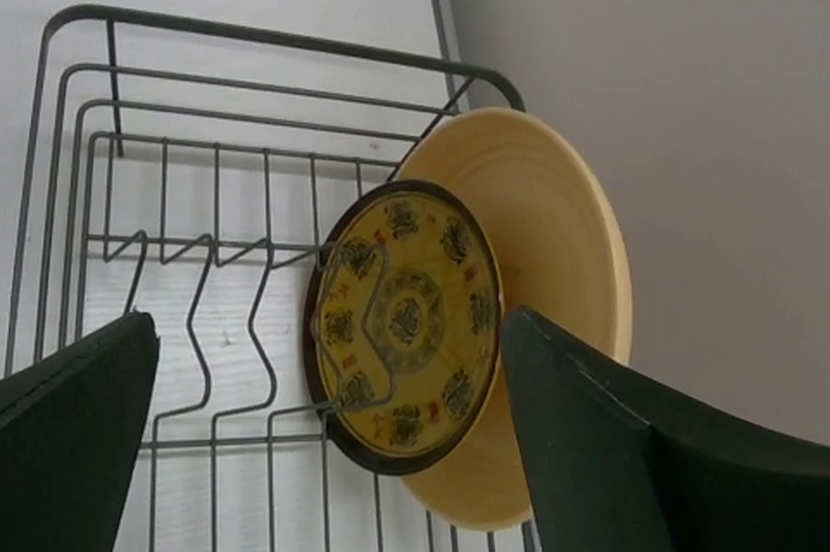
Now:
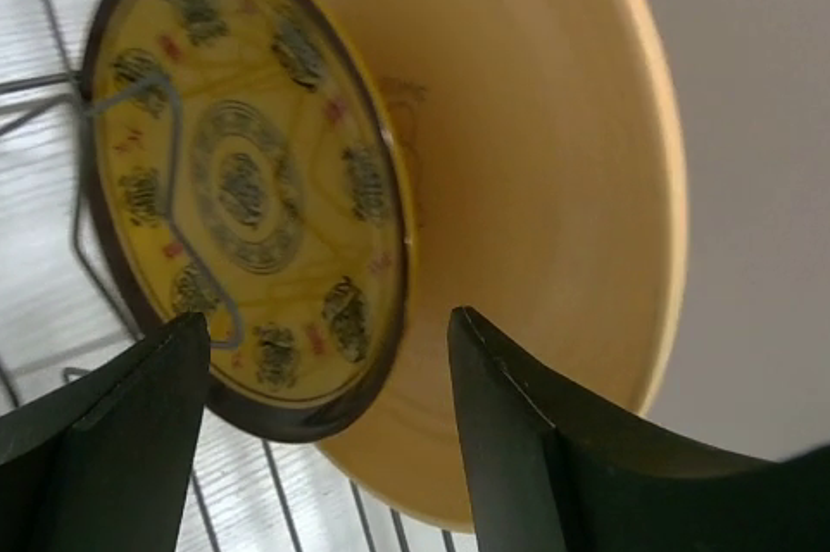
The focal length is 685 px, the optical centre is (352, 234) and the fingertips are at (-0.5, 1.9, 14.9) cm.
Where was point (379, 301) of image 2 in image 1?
[478, 378]
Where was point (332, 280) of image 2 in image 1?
[451, 372]
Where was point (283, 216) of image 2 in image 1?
[428, 335]
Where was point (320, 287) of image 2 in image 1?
[443, 378]
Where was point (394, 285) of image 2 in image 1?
[488, 366]
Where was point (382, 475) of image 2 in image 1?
[450, 503]
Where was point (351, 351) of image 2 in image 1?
[456, 414]
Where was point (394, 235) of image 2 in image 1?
[492, 335]
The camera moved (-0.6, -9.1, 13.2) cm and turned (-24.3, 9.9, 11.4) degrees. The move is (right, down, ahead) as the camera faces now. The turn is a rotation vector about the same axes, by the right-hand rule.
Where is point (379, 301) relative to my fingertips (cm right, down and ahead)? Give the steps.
Same point in image 1: (478, 378)
Lens distortion: small
Without the rotation = (478, 378) rotated by (24.3, -9.9, -11.4) degrees = (354, 68)
Shift in y = 68 - 301 = -233 px
Pixels from centre = 68 - 234 = -166 px
Depth = (focal length * move down - pixels from centre * move ahead) / shift = (685 * (-9.1) - (-166) * 13.2) / (-233) = (-6233.5 - (-2191.2)) / (-233) = -4042.3 / (-233) = 17.3 cm
Right of the camera = (x - centre x) * depth / focal length = (379 - 352) * 17.3 / 685 = 0.7 cm
Down from the camera = (y - centre y) * depth / focal length = (301 - 234) * 17.3 / 685 = 1.7 cm
From the fingertips = (right, down, depth) - fingertips = (0.7, 1.7, 17.3) - (-0.5, 1.9, 14.9) = (1.2, -0.2, 2.4) cm
Is that point where the fingertips would close? no
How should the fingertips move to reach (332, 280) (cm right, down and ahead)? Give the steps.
Same point in image 1: (451, 372)
Lens distortion: small
Without the rotation = (451, 372) rotated by (24.3, -9.9, -11.4) degrees = (327, 68)
Shift in y = 68 - 280 = -212 px
Pixels from centre = 68 - 234 = -166 px
Depth = (focal length * move down - pixels from centre * move ahead) / shift = (685 * (-9.1) - (-166) * 13.2) / (-212) = (-6233.5 - (-2191.2)) / (-212) = -4042.3 / (-212) = 19.1 cm
Right of the camera = (x - centre x) * depth / focal length = (332 - 352) * 19.1 / 685 = -0.6 cm
Down from the camera = (y - centre y) * depth / focal length = (280 - 234) * 19.1 / 685 = 1.3 cm
From the fingertips = (right, down, depth) - fingertips = (-0.6, 1.3, 19.1) - (-0.5, 1.9, 14.9) = (-0.1, -0.6, 4.2) cm
Is that point where the fingertips would close? no
